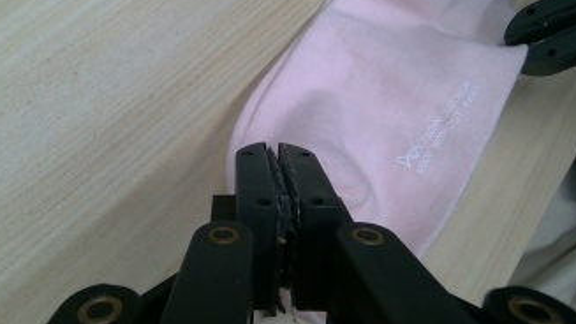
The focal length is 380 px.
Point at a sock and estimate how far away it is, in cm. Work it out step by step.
Location: (395, 78)
Edges: (300, 40), (491, 135)
Apparent span = sqrt((491 - 300)^2 + (135 - 40)^2) = 213 px
True span: about 7.5 cm
Depth = focal length * true span / apparent span = 380 * 7.5 / 213 = 13.4 cm
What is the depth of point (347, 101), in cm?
14.1
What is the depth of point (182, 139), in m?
0.137
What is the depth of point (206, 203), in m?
0.134
